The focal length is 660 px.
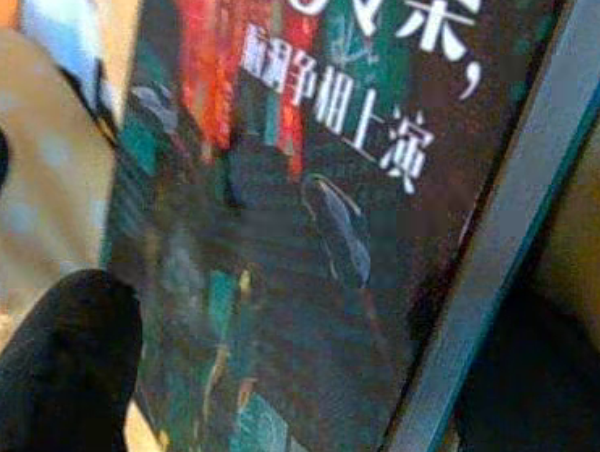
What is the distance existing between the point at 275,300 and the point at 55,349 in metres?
0.045

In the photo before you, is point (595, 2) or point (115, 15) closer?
point (595, 2)

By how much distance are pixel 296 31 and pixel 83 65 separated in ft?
0.429

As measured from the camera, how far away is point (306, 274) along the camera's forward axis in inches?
3.95

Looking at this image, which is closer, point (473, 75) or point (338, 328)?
point (473, 75)

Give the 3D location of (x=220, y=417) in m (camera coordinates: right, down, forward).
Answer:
(-0.017, 0.040, 0.135)

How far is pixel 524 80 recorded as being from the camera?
68 mm

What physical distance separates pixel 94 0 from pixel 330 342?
14.3cm

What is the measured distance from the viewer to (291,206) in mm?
102

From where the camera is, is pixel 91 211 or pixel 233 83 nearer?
pixel 233 83

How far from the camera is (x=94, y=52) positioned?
19.8 cm

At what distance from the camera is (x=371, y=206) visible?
8.5cm

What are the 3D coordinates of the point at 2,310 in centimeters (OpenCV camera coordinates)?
(-8.9, 2.5, 18.7)

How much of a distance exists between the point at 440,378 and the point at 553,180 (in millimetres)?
27

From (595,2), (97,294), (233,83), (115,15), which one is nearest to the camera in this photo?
(595,2)

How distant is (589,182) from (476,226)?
0.020 m

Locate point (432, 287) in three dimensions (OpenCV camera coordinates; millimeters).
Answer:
(15, 7, 78)

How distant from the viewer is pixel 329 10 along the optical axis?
0.092m

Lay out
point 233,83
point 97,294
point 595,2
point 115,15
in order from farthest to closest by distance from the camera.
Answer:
point 115,15, point 233,83, point 97,294, point 595,2

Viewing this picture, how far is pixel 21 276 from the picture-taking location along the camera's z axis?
0.190 meters

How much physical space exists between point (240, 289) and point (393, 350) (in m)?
0.044

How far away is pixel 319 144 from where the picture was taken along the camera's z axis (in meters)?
0.095

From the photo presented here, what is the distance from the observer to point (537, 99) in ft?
0.223
